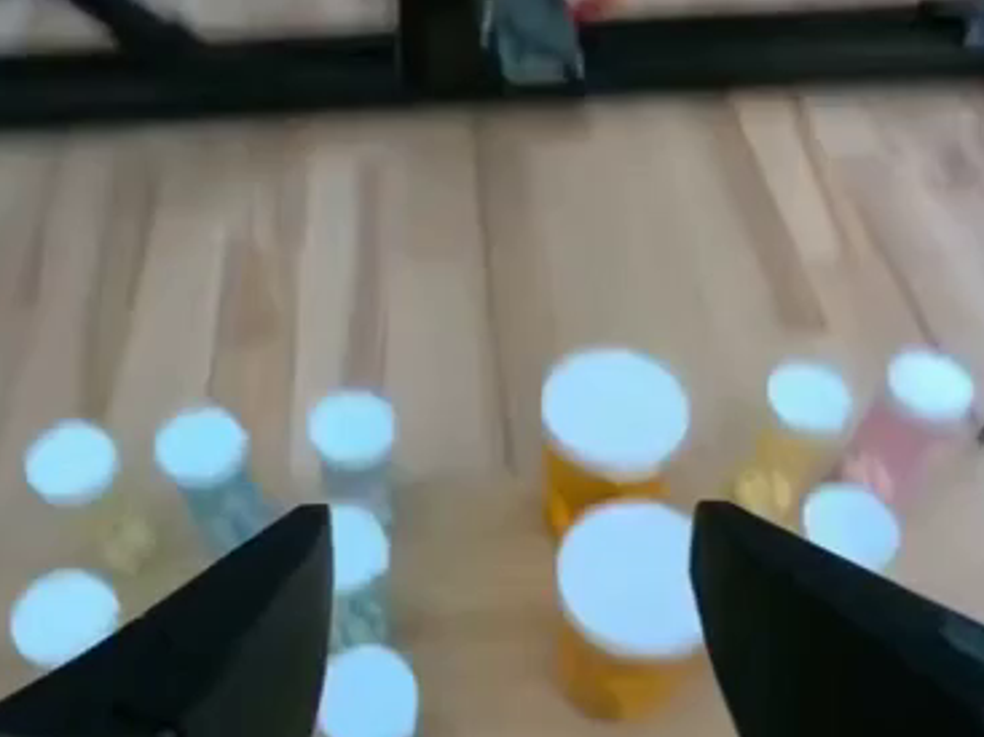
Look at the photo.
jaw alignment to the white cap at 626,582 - 0.04 meters right, 0.07 meters down
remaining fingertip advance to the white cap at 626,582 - 0.10 meters
